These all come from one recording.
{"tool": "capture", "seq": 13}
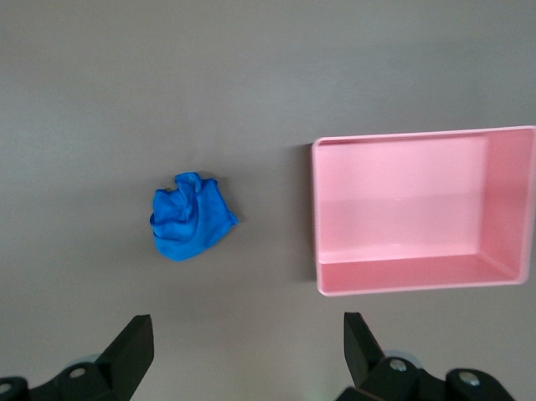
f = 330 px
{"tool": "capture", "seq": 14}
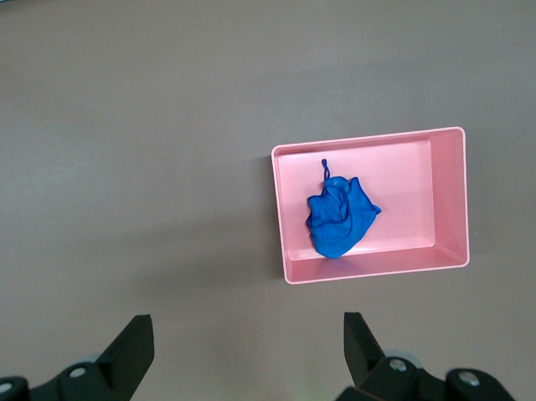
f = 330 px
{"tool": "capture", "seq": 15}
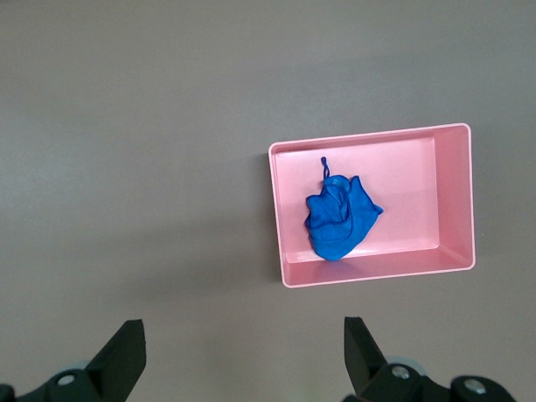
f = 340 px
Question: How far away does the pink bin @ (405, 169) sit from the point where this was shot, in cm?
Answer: ~63.6 centimeters.

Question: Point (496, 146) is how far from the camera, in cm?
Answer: ~62.8 centimeters.

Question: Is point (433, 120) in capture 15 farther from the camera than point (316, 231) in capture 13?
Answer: Yes.

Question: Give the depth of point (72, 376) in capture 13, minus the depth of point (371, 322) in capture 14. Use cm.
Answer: -57.6 centimeters.

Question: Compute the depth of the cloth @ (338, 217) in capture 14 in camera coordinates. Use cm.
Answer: ~61.6 centimeters.

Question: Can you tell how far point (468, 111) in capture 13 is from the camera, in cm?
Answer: ~53.7 centimeters.

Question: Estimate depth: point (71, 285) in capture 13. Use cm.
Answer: ~60.0 centimeters.

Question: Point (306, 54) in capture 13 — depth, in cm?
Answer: ~51.7 centimeters.

